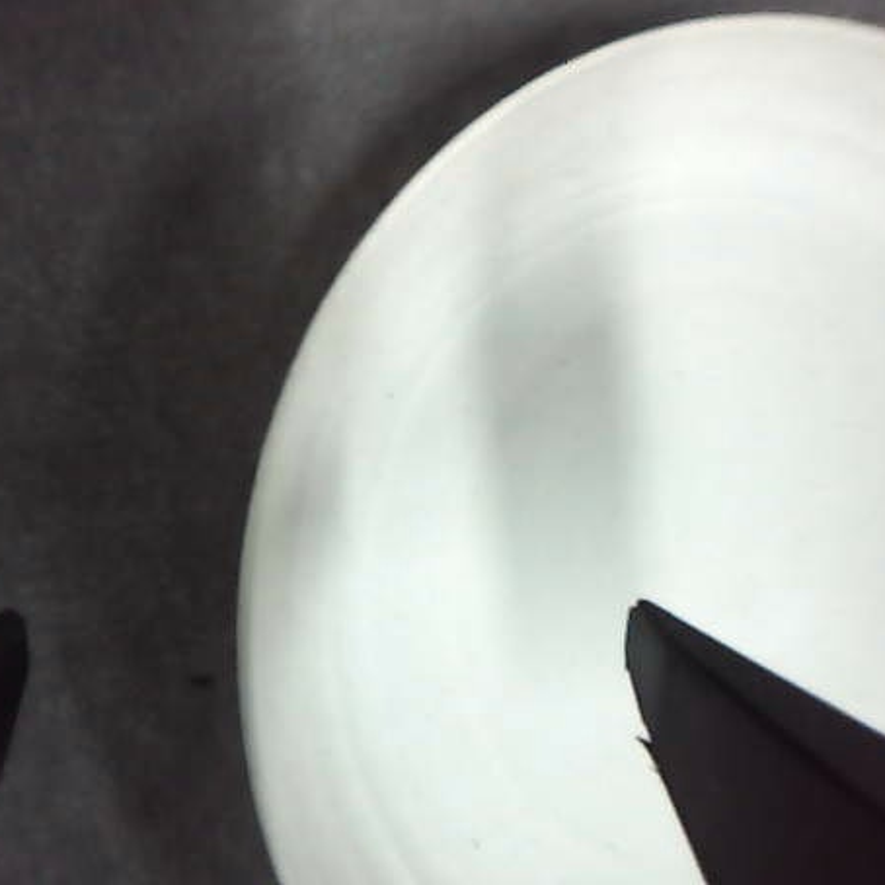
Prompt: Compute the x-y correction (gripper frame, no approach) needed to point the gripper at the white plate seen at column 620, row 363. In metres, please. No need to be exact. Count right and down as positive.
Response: 0.05, -0.02

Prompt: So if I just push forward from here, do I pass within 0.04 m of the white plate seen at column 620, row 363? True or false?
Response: False

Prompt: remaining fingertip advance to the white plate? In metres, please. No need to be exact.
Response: 0.06

